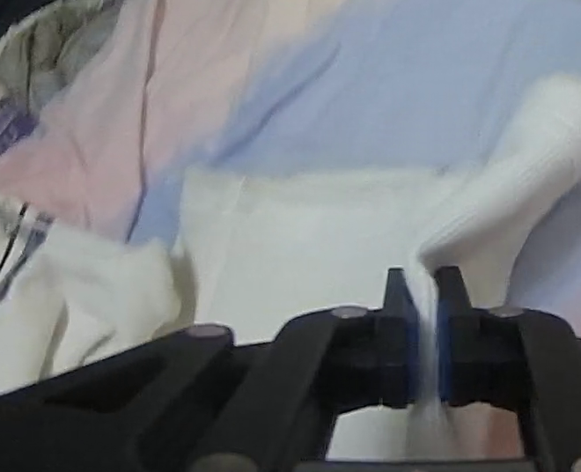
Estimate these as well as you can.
Estimate how far from the lens pixel (47, 32) is. Answer in a sentence. Answer: Pixel (47, 32) lies at roughly 94.9 centimeters from the camera.
Determine whether pixel (105, 154) or pixel (388, 48) is closer to the camera. Answer in a sentence. Answer: Of pixel (105, 154) and pixel (388, 48), the one in front from the camera's view is pixel (388, 48).
what is distance of pixel (165, 17) to the camera
Answer in a sentence. Answer: The depth of pixel (165, 17) is 44.7 centimeters.
Which lies at the greater depth: pixel (160, 306) or pixel (18, 12)? Answer in a sentence. Answer: Between pixel (18, 12) and pixel (160, 306), the one that lies farther from the camera is pixel (18, 12).
